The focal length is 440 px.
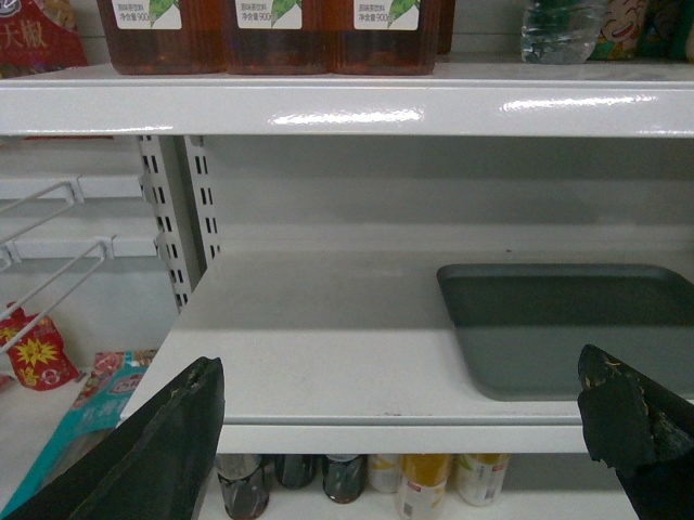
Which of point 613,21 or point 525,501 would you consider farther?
point 525,501

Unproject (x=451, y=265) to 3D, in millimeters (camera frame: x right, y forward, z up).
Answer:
(134, 625, 4)

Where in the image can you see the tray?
(575, 326)

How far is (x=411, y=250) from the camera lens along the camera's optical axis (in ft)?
2.288

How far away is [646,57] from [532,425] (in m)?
0.384

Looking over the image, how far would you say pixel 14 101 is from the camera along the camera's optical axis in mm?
243

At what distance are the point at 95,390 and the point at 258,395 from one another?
1.480 ft

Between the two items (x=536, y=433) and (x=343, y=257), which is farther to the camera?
(x=343, y=257)

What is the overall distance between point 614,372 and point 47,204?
0.752 metres

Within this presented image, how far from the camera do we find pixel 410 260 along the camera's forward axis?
0.673m

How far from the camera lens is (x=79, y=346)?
780 mm

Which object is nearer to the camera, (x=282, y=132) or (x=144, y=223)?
(x=282, y=132)

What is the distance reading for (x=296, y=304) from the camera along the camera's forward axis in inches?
22.54

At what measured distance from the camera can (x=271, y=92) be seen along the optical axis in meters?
0.241

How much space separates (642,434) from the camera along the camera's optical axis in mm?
80

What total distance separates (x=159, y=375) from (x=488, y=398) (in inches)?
13.32

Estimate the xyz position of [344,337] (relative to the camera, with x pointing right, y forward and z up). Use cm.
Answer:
(-1.6, 51.2, -8.1)

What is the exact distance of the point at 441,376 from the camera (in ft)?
1.485
